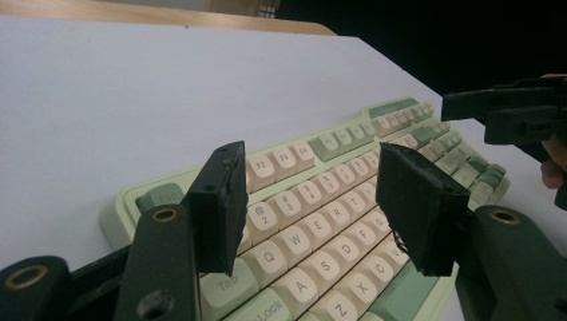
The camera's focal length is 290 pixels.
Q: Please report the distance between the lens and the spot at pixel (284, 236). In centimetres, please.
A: 14.7 centimeters
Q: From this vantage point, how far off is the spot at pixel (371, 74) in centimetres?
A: 48.0 centimeters
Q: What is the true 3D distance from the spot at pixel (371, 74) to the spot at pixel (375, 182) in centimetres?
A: 32.3 centimeters
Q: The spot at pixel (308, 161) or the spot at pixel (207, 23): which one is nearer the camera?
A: the spot at pixel (308, 161)
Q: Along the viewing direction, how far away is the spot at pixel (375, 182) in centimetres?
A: 21.0 centimeters
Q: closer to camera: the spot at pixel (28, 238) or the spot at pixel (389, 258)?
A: the spot at pixel (28, 238)
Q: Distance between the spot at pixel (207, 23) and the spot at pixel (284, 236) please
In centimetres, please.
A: 38.9 centimeters
